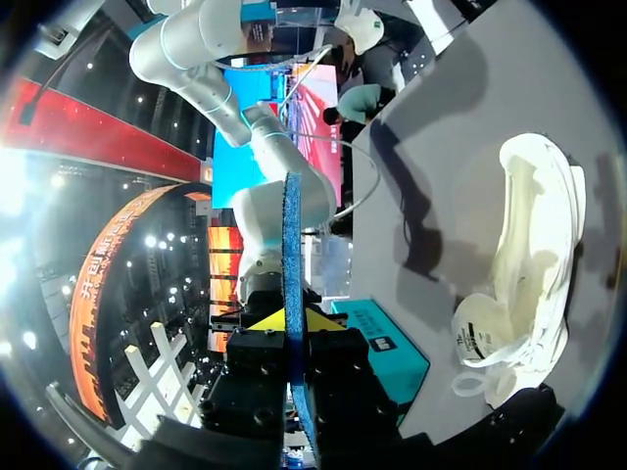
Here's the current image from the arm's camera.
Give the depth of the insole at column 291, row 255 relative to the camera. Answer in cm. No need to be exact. ~9cm
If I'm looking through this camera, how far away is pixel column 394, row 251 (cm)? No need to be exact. ~52cm
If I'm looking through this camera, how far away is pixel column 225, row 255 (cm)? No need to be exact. ~680cm
